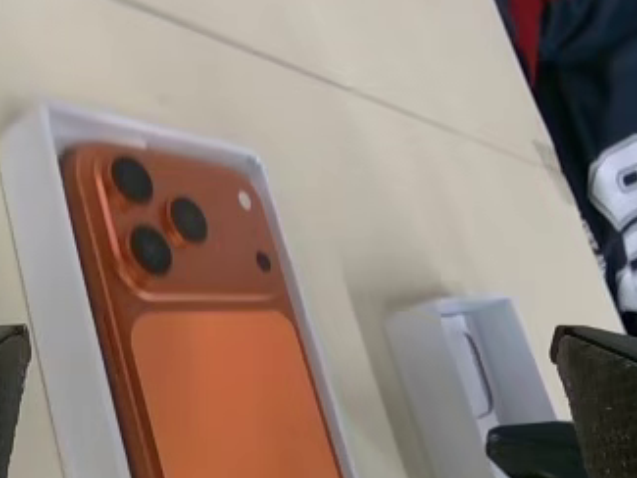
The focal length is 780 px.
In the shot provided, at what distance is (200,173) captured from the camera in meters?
0.226

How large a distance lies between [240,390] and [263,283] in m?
0.040

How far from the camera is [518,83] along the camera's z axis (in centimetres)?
79.8

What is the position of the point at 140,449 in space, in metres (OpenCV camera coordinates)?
(-0.040, 0.047, 0.167)

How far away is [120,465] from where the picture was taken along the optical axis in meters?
0.163

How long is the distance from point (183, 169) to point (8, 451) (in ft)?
0.446

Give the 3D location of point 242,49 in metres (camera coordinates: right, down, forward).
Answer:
(-0.033, -0.079, 0.326)

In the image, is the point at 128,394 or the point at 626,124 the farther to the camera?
the point at 626,124

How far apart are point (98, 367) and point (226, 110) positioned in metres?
0.149

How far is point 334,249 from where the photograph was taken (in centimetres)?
32.6

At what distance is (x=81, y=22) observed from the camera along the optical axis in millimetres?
244

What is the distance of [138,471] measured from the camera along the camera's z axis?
0.546ft

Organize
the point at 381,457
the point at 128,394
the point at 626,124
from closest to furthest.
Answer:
1. the point at 128,394
2. the point at 381,457
3. the point at 626,124

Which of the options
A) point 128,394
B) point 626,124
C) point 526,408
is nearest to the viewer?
point 128,394

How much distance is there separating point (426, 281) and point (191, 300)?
0.210m

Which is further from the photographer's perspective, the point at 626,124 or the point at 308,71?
the point at 626,124

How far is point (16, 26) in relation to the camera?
21.8 cm

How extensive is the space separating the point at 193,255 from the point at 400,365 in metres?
0.152

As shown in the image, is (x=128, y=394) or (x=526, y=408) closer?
(x=128, y=394)

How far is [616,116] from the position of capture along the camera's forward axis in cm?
95.6

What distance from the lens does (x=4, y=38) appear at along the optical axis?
0.211m

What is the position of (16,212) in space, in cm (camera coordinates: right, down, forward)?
(-7.5, -0.7, 18.6)

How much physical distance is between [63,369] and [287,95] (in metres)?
0.199
